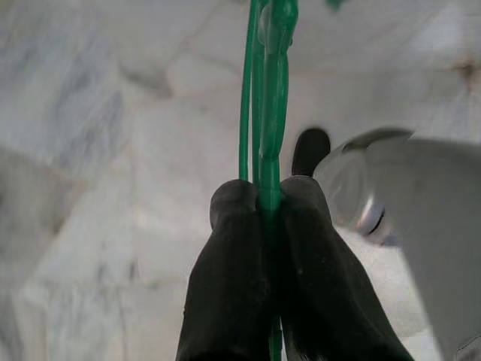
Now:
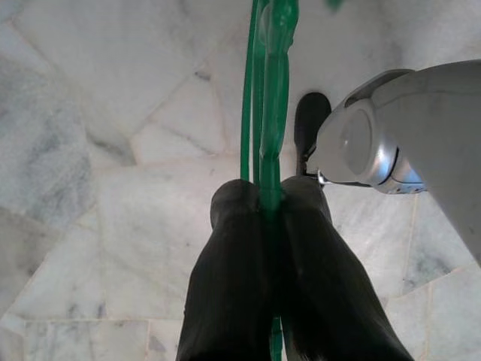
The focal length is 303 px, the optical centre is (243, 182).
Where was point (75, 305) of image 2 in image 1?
[105, 266]
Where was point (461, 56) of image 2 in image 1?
out of view
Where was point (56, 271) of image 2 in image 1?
[84, 227]
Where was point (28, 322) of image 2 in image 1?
[51, 290]
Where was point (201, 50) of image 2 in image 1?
out of view
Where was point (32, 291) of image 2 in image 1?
[57, 252]
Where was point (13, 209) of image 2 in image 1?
[39, 158]
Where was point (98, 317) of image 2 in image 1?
[130, 278]
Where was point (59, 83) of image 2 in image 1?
[92, 16]
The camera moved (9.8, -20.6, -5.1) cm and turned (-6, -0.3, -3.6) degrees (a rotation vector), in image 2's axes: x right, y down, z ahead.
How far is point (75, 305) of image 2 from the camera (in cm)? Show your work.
Match in image 1: (105, 266)
Lens distortion: small
Without the rotation = (105, 266) rotated by (6, 0.3, 3.6) degrees = (106, 224)
Disparity in y = 224 - 305 = -81 px
Pixels from centre = 224 - 182 = 42 px
Depth = (focal length * move down - pixels from centre * move ahead) / disparity = (303 * (-20.6) - 42 * (-5.1)) / (-81) = (-6241.8 - (-214.2)) / (-81) = -6027.6 / (-81) = 74.4 cm
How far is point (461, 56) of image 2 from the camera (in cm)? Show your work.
Match in image 1: out of view, so can't triangulate
Depth: about 55.0 cm
